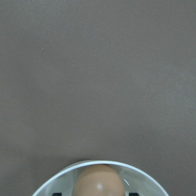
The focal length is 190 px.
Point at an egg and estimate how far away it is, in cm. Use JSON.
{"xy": [98, 183], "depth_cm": 13.4}
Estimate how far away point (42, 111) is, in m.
0.174
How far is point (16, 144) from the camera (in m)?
0.170
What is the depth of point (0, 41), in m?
0.173
